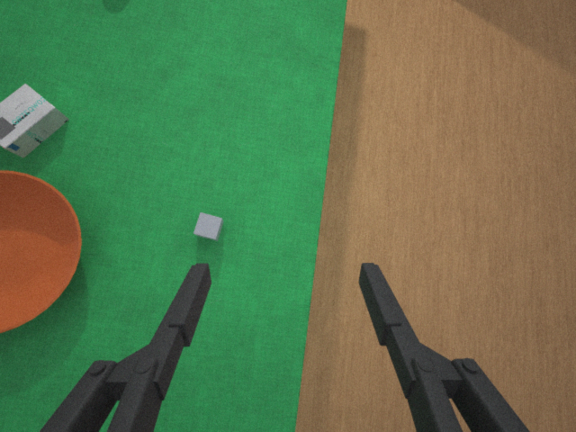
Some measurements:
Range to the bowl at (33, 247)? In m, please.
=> 0.338m.
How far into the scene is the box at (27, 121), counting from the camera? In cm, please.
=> 33.7cm.
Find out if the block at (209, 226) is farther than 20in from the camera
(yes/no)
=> No.
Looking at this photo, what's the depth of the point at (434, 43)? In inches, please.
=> 51.7in.
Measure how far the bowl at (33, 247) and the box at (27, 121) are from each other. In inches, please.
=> 6.1in.
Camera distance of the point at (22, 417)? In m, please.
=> 0.312m.
